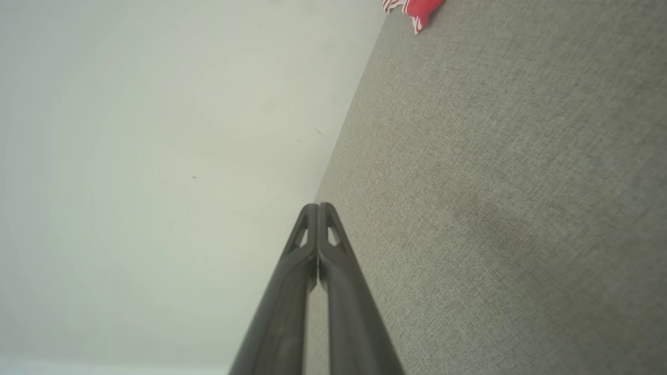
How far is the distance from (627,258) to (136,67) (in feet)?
2.196

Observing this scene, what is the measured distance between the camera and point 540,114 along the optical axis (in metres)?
0.144

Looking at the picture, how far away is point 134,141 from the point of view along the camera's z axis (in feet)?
1.815

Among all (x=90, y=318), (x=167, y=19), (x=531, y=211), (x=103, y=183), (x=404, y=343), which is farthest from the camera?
(x=90, y=318)

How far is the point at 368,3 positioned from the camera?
1.701 feet

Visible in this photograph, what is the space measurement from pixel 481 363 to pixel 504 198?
0.293 feet

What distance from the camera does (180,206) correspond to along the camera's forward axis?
2.055ft

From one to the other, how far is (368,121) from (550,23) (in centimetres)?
24.5

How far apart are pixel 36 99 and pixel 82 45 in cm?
13.9

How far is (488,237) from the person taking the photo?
0.499 feet

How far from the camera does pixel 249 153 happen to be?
61.9 cm

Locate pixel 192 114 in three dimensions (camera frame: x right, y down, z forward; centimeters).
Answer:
(-29.2, -15.1, 56.9)

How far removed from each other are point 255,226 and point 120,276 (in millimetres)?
348

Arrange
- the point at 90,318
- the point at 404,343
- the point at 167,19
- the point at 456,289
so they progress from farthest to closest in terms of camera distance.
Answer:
the point at 90,318, the point at 167,19, the point at 404,343, the point at 456,289

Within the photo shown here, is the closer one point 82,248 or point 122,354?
point 82,248

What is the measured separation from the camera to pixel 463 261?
0.162 meters

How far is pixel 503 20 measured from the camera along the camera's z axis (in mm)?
186

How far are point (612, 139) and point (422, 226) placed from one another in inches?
4.57

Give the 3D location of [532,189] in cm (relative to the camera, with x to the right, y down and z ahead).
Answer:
(10.1, 0.1, 13.8)

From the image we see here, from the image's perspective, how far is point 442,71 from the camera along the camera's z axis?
24.0 cm

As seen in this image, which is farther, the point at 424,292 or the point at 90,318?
the point at 90,318

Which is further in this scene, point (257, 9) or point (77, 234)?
point (77, 234)

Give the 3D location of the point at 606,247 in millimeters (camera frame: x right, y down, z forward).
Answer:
(110, 24, 105)
